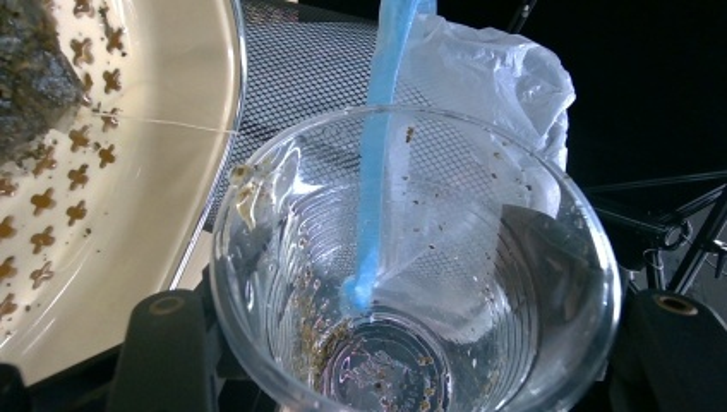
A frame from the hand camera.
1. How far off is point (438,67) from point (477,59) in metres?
0.021 metres
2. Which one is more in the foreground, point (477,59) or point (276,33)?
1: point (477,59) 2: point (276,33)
1
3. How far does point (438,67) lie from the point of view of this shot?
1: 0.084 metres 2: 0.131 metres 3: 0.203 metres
3
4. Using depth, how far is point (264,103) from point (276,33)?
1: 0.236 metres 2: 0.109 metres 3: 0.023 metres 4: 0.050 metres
4
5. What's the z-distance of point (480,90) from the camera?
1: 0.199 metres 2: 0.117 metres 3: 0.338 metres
1
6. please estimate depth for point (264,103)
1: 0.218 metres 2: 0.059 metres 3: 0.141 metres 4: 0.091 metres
1
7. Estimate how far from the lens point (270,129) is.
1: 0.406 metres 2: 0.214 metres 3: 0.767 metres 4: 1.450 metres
2
